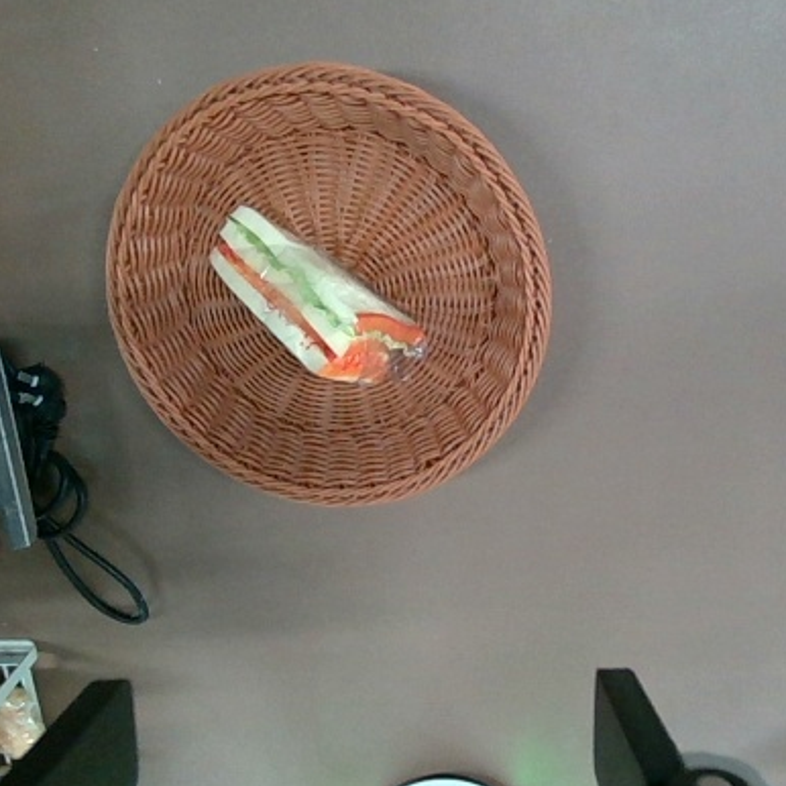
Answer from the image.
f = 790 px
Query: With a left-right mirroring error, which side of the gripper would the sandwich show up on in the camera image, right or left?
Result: right
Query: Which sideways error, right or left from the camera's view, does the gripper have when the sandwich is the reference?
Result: right
